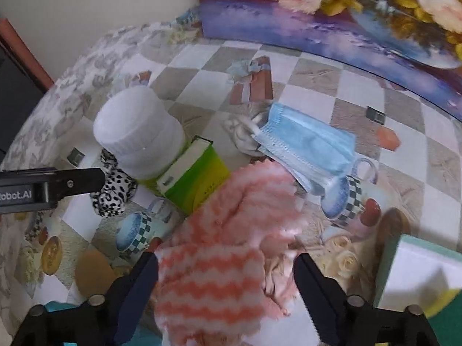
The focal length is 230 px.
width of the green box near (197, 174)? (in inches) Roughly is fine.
2
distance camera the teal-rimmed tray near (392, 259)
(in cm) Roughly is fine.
13
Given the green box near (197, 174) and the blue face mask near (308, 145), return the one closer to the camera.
green box
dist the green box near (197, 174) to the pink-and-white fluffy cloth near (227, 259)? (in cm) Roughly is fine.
6
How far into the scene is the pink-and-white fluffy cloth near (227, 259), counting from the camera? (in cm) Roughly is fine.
14
